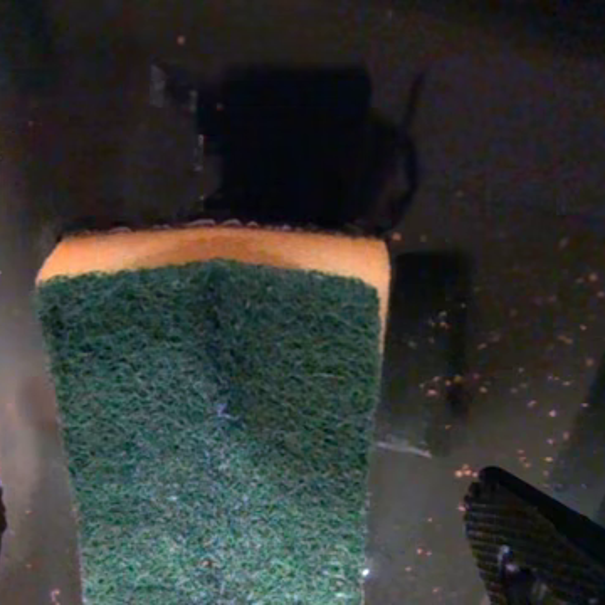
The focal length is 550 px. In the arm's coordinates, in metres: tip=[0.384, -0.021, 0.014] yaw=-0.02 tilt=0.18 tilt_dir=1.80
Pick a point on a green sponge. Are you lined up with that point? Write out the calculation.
Green sponge: pixel (215, 439)
Spot straight below the gripper: (236, 495)
Gap right in the image ≈ -0.003 m
Gap up in the image ≈ 0.012 m
Image right, in the arm's axes = (cos(yaw), sin(yaw)) = (cos(-0.02), sin(-0.02)) = (1.000, -0.020)
Image up, in the arm's axes = (-sin(yaw), cos(yaw)) = (0.020, 1.000)
Move = gap right × image right + gap up × image up = -0.003 × (1.000, -0.020) + 0.012 × (0.020, 1.000) = (-0.003, 0.012) m
Goal = tip + move = (0.384, -0.021) + (-0.003, 0.012) = (0.381, -0.009) m
Length of the move = √((-0.003)² + 0.012²) = 0.012 m
Lined up (within 0.02 m)? 0.012 < 0.02, so yes
